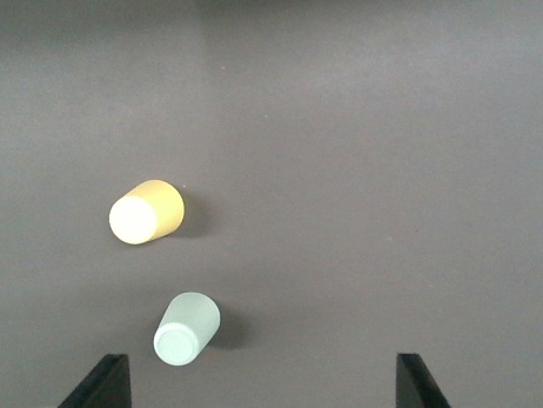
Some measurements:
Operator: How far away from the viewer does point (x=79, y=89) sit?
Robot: 595 mm.
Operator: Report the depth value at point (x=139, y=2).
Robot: 571 mm.
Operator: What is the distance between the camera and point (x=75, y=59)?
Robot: 588 mm.
